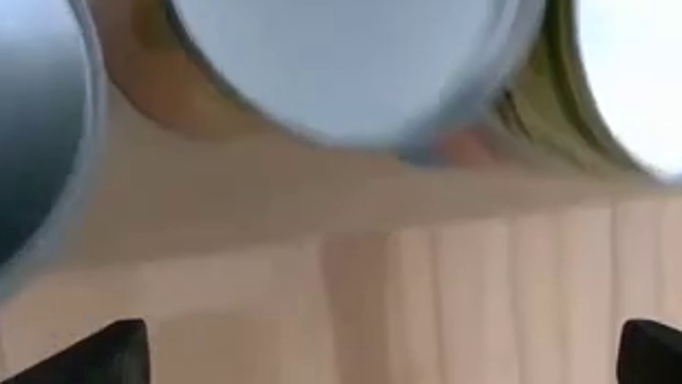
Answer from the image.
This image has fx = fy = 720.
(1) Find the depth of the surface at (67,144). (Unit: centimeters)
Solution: 10.2 cm
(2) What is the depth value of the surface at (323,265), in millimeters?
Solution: 267 mm
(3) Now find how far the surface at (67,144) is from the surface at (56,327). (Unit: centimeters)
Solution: 14.9 cm
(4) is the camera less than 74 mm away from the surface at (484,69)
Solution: Nope
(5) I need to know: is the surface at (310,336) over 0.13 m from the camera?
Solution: Yep
